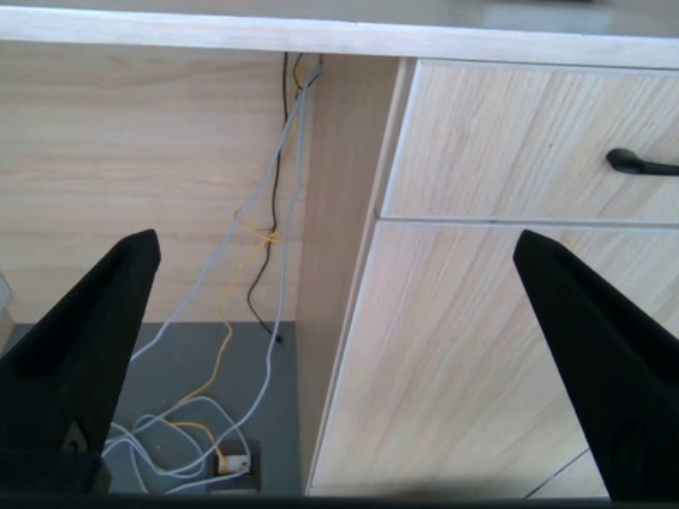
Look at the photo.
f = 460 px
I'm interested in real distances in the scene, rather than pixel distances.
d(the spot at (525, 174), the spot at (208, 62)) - 0.585 meters
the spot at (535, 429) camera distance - 0.694 meters
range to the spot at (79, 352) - 0.082 meters
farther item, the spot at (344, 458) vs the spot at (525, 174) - the spot at (344, 458)
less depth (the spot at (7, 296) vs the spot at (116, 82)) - the spot at (116, 82)
